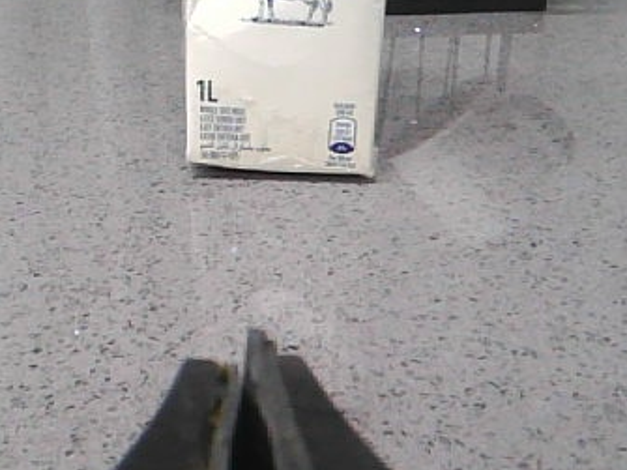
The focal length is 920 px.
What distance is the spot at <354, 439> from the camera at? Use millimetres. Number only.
95
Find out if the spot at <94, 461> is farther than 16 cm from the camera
Yes
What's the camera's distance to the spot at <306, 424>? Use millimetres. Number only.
98
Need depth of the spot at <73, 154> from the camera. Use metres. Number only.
0.384
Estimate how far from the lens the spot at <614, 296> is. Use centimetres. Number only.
29.0
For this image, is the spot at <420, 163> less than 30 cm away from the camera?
No
